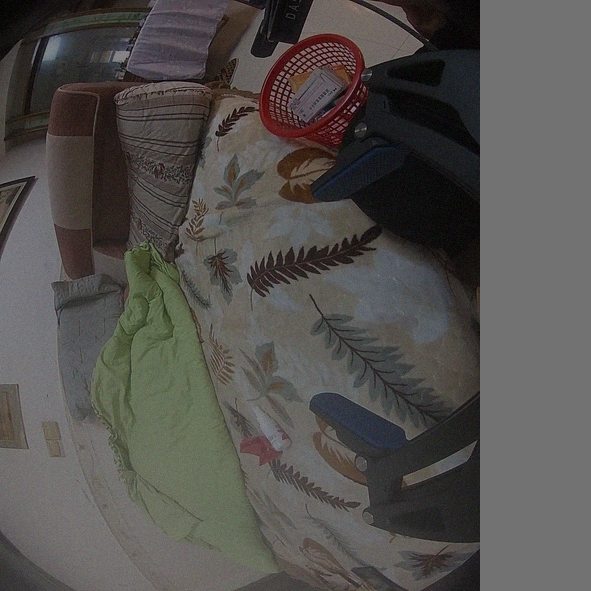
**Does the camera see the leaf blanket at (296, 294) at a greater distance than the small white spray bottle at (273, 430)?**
No

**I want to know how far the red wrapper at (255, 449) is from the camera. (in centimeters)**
Around 37.1 cm

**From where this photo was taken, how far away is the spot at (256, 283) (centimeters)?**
Around 36.8 cm

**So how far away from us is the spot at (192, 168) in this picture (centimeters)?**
Around 54.7 cm

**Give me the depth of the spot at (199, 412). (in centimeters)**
Around 58.1 cm

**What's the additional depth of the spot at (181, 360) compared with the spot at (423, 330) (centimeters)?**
Around 50.3 cm

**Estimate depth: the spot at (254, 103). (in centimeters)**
Around 36.2 cm

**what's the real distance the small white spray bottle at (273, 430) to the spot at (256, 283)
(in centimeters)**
Around 25.5 cm

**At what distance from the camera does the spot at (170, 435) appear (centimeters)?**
Around 58.4 cm

